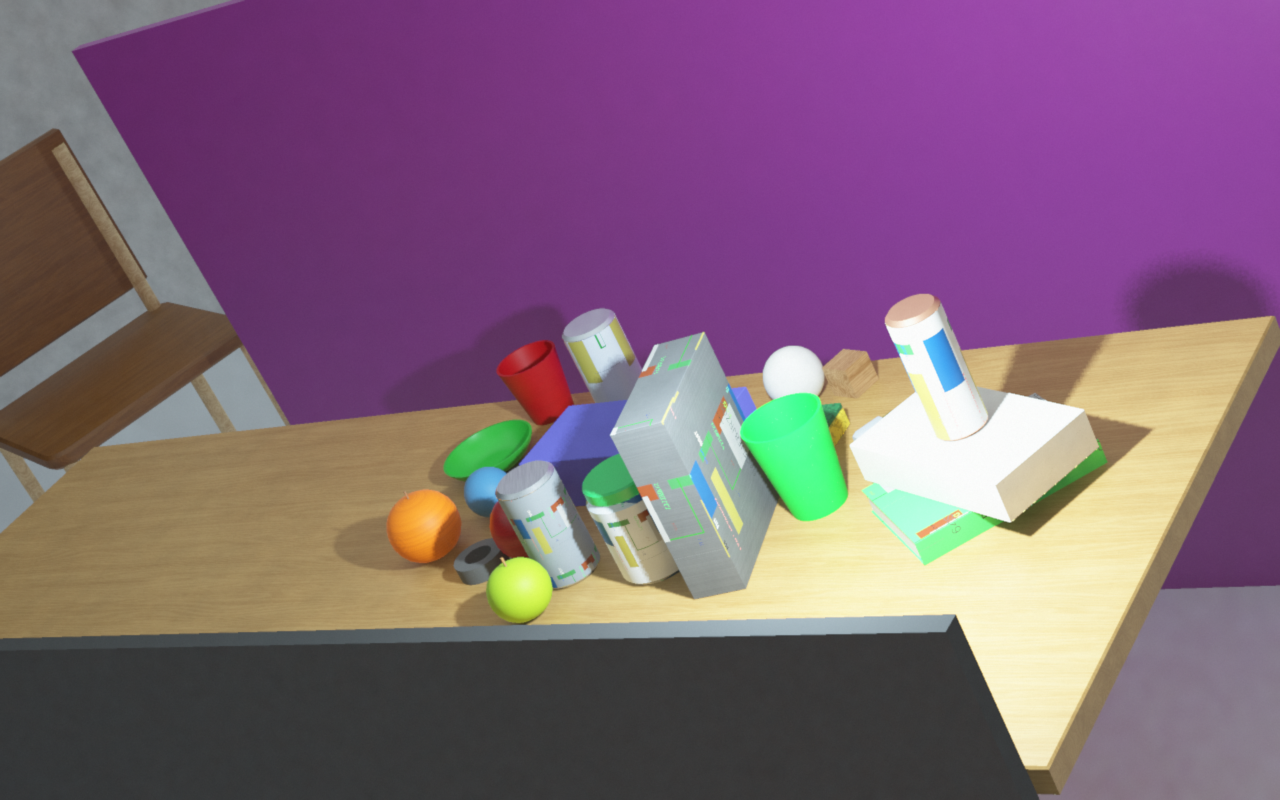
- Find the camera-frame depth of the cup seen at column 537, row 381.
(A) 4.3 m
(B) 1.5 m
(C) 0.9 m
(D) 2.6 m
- D
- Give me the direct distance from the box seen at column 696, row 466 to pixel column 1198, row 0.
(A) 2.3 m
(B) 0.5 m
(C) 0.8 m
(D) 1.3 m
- C
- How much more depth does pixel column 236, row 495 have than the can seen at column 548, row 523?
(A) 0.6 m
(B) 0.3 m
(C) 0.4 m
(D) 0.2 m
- A
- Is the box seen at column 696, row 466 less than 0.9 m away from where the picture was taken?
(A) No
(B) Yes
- A
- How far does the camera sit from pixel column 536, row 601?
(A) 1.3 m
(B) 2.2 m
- B
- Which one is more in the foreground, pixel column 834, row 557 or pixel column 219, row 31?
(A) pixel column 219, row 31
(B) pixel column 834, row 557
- B
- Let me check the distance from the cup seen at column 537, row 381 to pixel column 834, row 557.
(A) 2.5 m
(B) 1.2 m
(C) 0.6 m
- C
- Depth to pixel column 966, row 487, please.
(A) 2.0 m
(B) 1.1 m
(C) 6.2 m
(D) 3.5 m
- A
